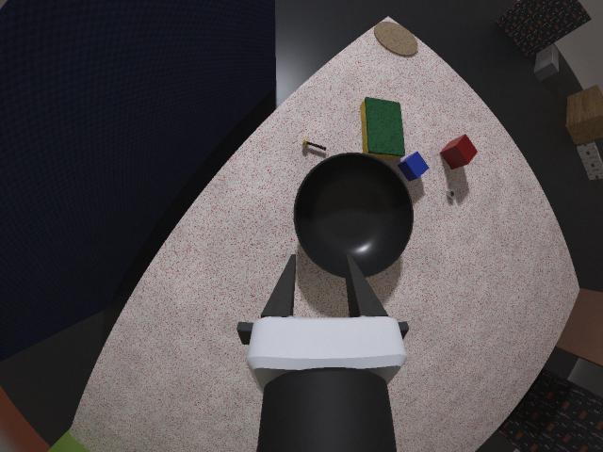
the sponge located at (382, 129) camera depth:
344 millimetres
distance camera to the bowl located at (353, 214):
367 millimetres
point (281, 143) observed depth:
362 millimetres
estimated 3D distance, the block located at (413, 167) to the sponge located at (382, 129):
77 millimetres
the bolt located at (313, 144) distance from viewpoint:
357 millimetres
